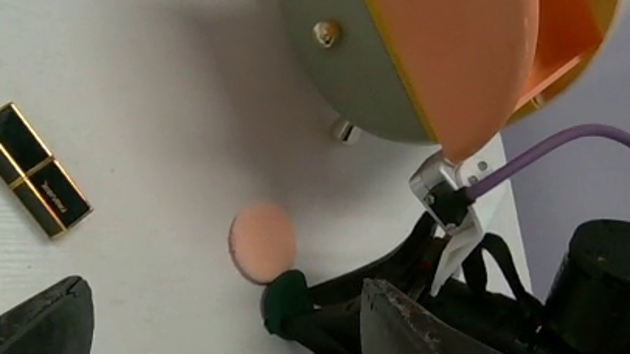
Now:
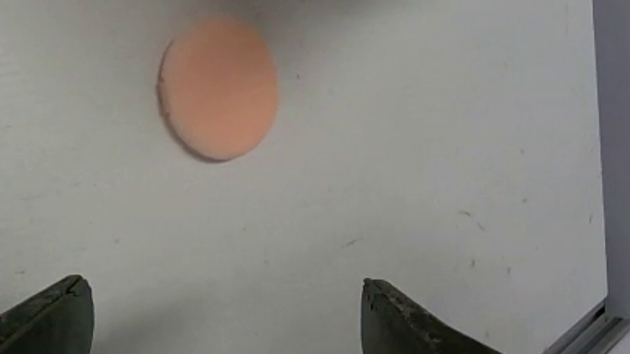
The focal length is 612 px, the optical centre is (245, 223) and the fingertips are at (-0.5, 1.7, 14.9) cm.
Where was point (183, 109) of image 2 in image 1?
[242, 250]
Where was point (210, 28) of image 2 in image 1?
[259, 210]
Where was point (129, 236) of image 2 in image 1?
[206, 316]
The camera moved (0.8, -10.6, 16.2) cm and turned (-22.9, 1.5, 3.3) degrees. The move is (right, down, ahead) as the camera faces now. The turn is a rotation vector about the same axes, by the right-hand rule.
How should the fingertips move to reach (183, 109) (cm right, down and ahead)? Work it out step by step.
Same point in image 1: (242, 250)
Lens distortion: small
Without the rotation = (242, 250) rotated by (22.9, -1.5, -3.3) degrees = (219, -4)
Parallax in y = -4 - 109 = -113 px
Pixels from centre = -4 - 223 = -227 px
Depth = (focal length × move down - pixels from centre × move ahead) / parallax = (612 × (-10.6) - (-227) × 16.2) / (-113) = (-6487.2 - (-3677.4)) / (-113) = -2809.8 / (-113) = 24.9 cm
Right of the camera = (x - centre x) × depth / focal length = (183 - 245) × 24.9 / 612 = -2.5 cm
Down from the camera = (y - centre y) × depth / focal length = (109 - 223) × 24.9 / 612 = -4.6 cm
Offset = (right, down, depth) - fingertips = (-2.5, -4.6, 24.9) - (-0.5, 1.7, 14.9) = (-2.0, -6.3, 10.0) cm
Between the fingers? no
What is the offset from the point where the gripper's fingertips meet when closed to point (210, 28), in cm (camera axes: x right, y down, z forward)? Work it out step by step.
Same point in image 1: (259, 210)
Lens distortion: small
Without the rotation = (259, 210) rotated by (22.9, -1.5, -3.3) degrees = (235, -51)
Parallax in y = -51 - 28 = -79 px
Pixels from centre = -51 - 223 = -274 px
Depth = (focal length × move down - pixels from centre × move ahead) / parallax = (612 × (-10.6) - (-274) × 16.2) / (-79) = (-6487.2 - (-4438.8)) / (-79) = -2048.4 / (-79) = 25.9 cm
Right of the camera = (x - centre x) × depth / focal length = (210 - 245) × 25.9 / 612 = -1.5 cm
Down from the camera = (y - centre y) × depth / focal length = (28 - 223) × 25.9 / 612 = -8.3 cm
Offset = (right, down, depth) - fingertips = (-1.5, -8.3, 25.9) - (-0.5, 1.7, 14.9) = (-1.0, -10.0, 11.0) cm
Between the fingers? no
